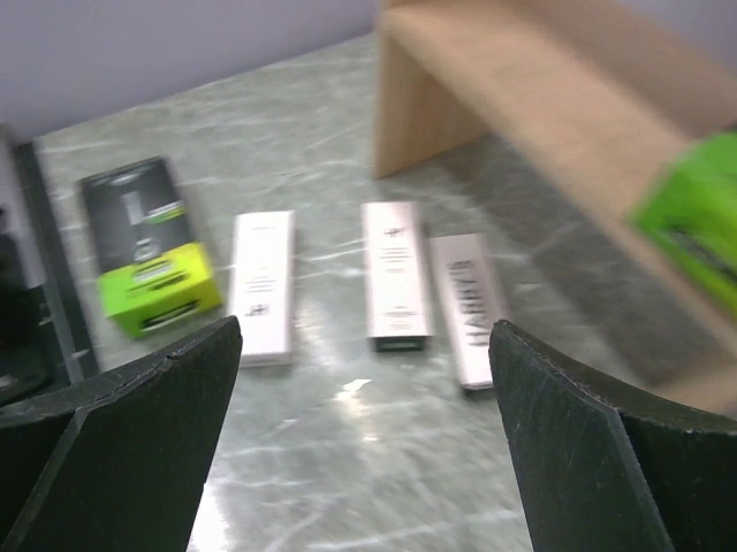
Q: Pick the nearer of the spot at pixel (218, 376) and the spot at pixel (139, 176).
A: The spot at pixel (218, 376)
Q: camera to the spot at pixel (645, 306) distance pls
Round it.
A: Roughly 49 cm
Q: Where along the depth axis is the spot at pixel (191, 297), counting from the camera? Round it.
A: Roughly 43 cm
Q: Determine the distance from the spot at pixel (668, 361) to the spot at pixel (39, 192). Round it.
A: Roughly 74 cm
